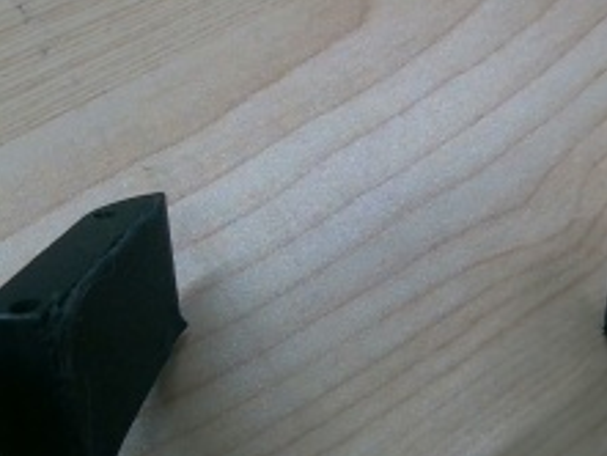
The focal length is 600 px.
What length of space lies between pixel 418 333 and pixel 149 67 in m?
0.08

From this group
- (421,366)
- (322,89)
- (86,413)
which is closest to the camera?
(86,413)

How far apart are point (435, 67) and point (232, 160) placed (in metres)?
0.05

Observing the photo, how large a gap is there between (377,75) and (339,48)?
0.036 ft

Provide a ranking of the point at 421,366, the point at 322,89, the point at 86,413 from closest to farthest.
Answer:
1. the point at 86,413
2. the point at 421,366
3. the point at 322,89

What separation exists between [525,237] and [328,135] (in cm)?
4.4

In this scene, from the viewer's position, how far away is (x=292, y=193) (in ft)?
0.38

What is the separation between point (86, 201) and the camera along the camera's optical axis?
0.390 feet

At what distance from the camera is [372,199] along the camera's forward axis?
116 mm

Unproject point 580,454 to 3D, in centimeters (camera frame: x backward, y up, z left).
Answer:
(-9.2, -3.7, -4.6)

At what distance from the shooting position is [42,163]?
0.12 m

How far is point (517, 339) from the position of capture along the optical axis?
4.00 inches

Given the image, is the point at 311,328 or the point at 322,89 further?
the point at 322,89

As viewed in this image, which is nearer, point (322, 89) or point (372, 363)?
point (372, 363)

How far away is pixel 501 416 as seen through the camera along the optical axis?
96mm

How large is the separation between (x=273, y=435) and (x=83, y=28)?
0.10 m

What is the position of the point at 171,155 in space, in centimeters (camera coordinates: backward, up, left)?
(-12.3, 1.4, 2.6)

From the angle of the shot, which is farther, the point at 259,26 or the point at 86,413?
the point at 259,26

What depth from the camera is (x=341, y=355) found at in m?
0.10

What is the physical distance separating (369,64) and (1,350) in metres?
0.09

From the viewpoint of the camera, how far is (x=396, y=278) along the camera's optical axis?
0.11 metres

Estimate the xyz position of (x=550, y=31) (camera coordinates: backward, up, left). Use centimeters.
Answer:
(-13.2, 4.4, -5.6)

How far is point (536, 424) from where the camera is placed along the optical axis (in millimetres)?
95
